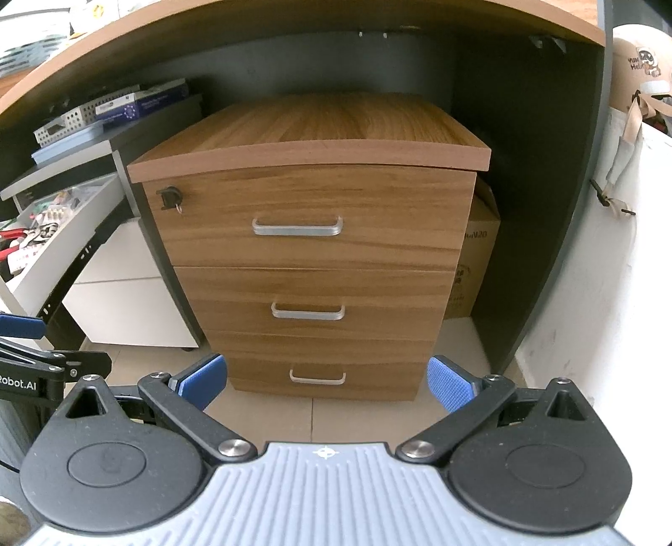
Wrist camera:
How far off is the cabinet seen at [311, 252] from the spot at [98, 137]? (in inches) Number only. 19.0
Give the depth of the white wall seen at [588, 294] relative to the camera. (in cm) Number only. 38.5
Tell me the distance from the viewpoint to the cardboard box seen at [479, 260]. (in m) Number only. 0.683
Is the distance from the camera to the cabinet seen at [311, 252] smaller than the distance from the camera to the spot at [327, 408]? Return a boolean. True
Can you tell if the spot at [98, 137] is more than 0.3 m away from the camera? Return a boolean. True
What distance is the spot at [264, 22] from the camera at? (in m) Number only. 0.399
